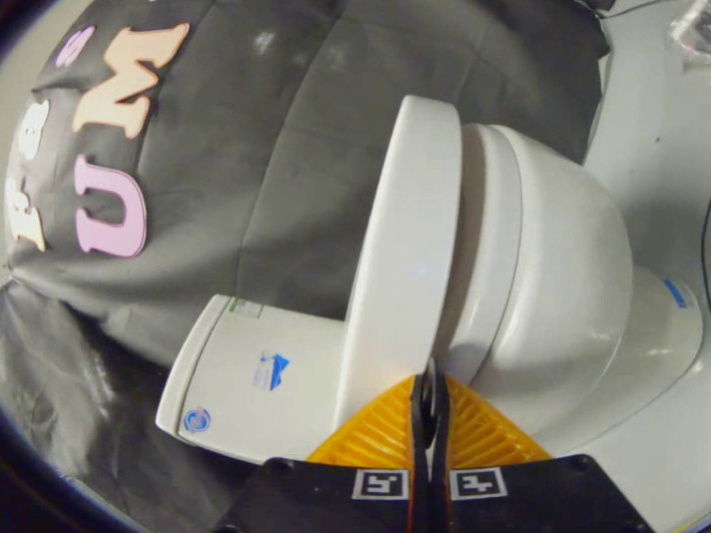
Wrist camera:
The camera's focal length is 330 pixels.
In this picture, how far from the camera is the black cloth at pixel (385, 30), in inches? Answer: The black cloth at pixel (385, 30) sits about 21.9in away.
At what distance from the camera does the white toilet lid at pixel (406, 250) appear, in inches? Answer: 5.1in or so.
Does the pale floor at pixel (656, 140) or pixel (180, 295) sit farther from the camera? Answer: Pixel (180, 295), I'd say.
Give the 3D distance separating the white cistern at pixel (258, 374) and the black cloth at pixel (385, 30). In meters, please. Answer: 0.828m or so.
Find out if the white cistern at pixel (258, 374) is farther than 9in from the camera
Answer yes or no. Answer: yes
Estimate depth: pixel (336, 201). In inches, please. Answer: Close to 28.0in.
